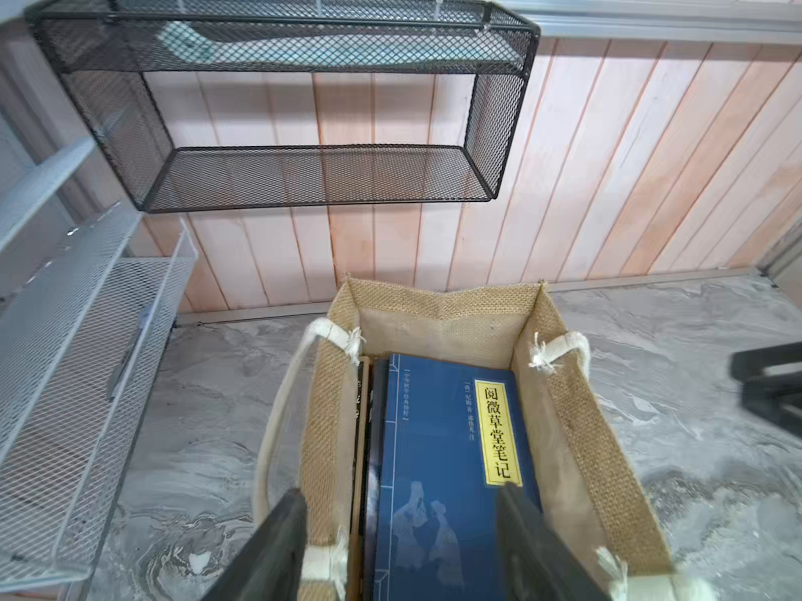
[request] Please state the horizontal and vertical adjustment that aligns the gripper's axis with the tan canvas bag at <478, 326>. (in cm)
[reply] Go 6.9 centimetres to the right and 6.2 centimetres down.
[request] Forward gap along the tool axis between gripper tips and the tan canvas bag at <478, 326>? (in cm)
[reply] About 19.8 centimetres along the axis.
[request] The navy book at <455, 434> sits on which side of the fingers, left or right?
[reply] Right, I think.
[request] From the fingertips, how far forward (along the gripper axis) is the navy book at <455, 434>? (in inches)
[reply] Approximately 5.8 inches.
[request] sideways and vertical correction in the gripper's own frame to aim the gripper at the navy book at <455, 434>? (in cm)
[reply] To center the navy book at <455, 434> on the tool axis, the gripper moves 4.6 centimetres to the right and 13.2 centimetres down.
